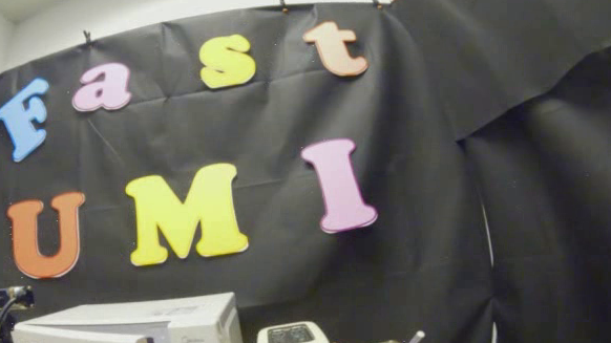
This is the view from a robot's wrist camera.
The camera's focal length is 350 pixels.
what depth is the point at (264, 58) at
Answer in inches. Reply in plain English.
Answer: Seen from the camera, the point at (264, 58) lies at a depth of 45.0 inches.
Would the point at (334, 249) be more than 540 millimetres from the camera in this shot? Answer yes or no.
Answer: Yes
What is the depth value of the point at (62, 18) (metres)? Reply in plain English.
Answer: Relative to the camera, the point at (62, 18) sits at a depth of 1.424 metres.
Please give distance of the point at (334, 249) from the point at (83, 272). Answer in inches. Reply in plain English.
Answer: Measured point to point, the point at (334, 249) and the point at (83, 272) are 30.8 inches apart.
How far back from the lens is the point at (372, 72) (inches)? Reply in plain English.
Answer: The distance between the lens and the point at (372, 72) is 44.1 inches.
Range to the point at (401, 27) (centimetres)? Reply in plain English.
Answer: The point at (401, 27) is at a depth of 118.7 centimetres.
